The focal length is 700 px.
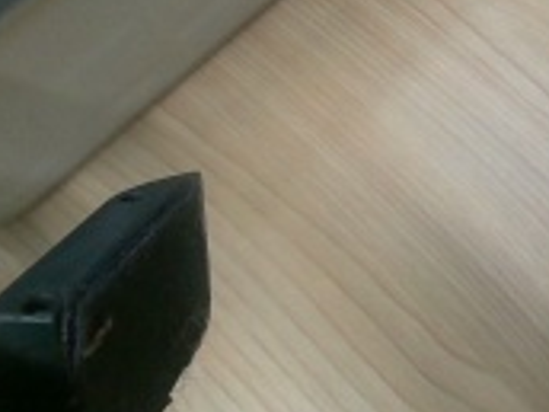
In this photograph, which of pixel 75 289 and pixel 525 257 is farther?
pixel 525 257

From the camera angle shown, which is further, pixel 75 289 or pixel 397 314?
pixel 397 314

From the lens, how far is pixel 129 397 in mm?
79

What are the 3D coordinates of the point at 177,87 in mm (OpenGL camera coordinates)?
(-34, 44, -265)

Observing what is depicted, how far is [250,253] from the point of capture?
0.754 feet

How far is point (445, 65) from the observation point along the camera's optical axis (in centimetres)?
23.5

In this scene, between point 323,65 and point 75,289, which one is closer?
point 75,289

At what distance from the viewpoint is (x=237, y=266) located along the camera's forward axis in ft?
0.753

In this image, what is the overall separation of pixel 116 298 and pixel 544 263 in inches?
6.11

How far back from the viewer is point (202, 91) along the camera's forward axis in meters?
0.261

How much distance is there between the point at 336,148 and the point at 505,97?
0.195ft

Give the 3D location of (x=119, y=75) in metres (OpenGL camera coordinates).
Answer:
(-0.049, 0.043, -0.240)

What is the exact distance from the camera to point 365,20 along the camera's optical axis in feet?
0.828

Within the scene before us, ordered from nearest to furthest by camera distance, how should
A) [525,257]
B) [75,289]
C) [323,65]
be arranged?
[75,289], [525,257], [323,65]

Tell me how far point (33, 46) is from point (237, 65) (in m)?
0.075

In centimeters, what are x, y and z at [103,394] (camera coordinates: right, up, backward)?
(-1.6, -1.9, -7.3)

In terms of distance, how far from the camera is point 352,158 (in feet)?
0.760

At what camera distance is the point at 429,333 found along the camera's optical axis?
201mm

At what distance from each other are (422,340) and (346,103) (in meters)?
0.087

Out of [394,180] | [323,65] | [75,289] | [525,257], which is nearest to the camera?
[75,289]

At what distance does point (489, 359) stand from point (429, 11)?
5.00 inches

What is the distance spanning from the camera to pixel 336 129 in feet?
0.780

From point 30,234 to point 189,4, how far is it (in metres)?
0.096
